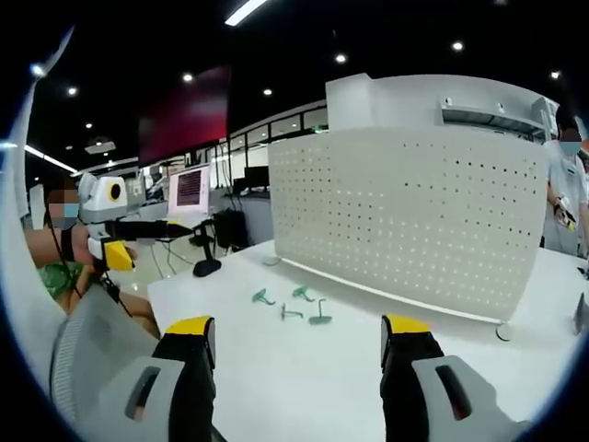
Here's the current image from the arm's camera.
> Pick the nearer of point [197, 133] and point [353, 133].
point [353, 133]
> What distance separates point [440, 312] from the camera? Use m. Number only.
0.309
> Camera distance of point [203, 305]? Use m. Number only.
0.399
> Judging by depth only, is point [346, 334] nearer to the viewer than point [197, 248]?
yes
